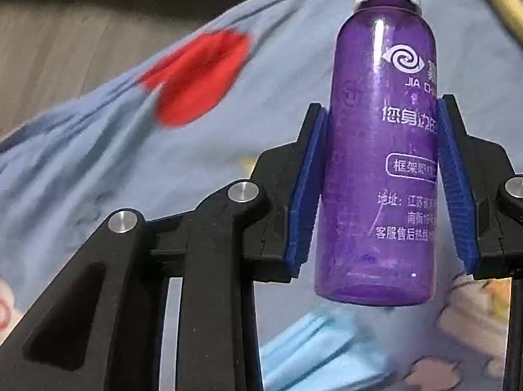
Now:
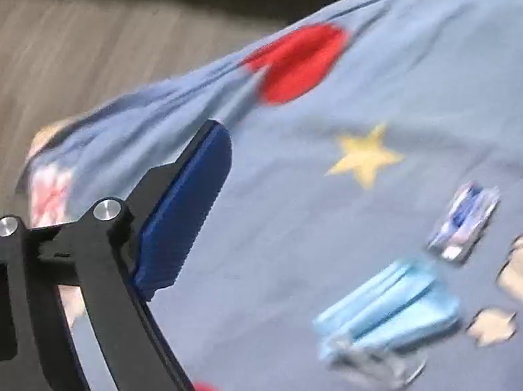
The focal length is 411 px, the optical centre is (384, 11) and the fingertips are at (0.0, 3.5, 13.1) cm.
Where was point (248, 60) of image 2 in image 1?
[145, 77]
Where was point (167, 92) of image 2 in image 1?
[68, 116]
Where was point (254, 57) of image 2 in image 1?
[152, 73]
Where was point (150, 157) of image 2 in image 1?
[54, 191]
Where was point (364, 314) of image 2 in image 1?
[279, 372]
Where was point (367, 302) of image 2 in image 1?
[280, 358]
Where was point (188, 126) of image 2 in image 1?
[87, 155]
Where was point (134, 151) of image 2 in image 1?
[39, 185]
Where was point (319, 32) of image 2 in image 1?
[221, 40]
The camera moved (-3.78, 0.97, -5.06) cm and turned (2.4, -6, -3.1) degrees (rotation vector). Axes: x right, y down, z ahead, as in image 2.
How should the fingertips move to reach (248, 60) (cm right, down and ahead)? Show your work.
Match in image 1: (145, 77)
Lens distortion: too large to triangulate
Estimated depth ≈ 33.3 cm
Right of the camera ≈ -11.5 cm
Down from the camera ≈ 4.2 cm
From the fingertips = (right, down, depth) - fingertips = (-11.5, 4.2, 33.3) - (0.0, 3.5, 13.1) = (-11.5, 0.7, 20.2) cm
If I closed now, would that point be between the fingertips? no
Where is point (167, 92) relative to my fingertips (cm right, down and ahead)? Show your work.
Match in image 1: (68, 116)
Lens distortion: too large to triangulate
Estimated depth ≈ 31.4 cm
Right of the camera ≈ -18.7 cm
Down from the camera ≈ 6.9 cm
From the fingertips = (right, down, depth) - fingertips = (-18.7, 6.9, 31.4) - (0.0, 3.5, 13.1) = (-18.7, 3.4, 18.3) cm
If I closed now, would that point be between the fingertips? no
